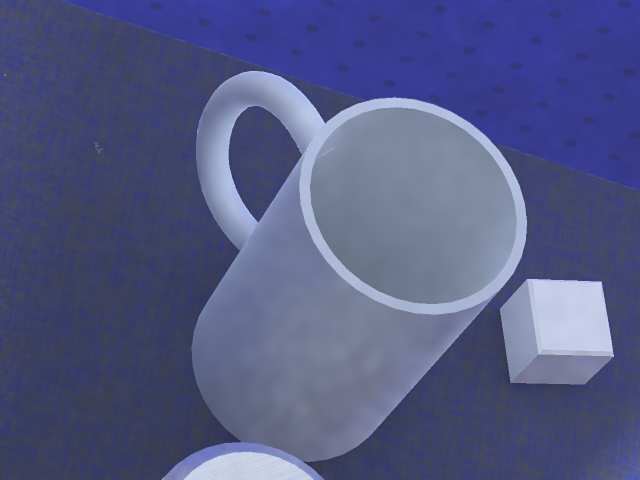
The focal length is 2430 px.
Between the surface at (290, 470) and the mug at (389, 225), which is nearer the lens? Use a full sentence.
=> Checking the mug at (389, 225) against the surface at (290, 470), the one with less depth is the surface at (290, 470).
Report the depth value at the block at (556, 332). Use a full sentence.
=> Measured from the camera, the block at (556, 332) is 75 cm away.
Could you estimate how far the surface at (301, 266) is from the camera? Use a full sentence.
=> The camera sees the surface at (301, 266) at a depth of 65 cm.
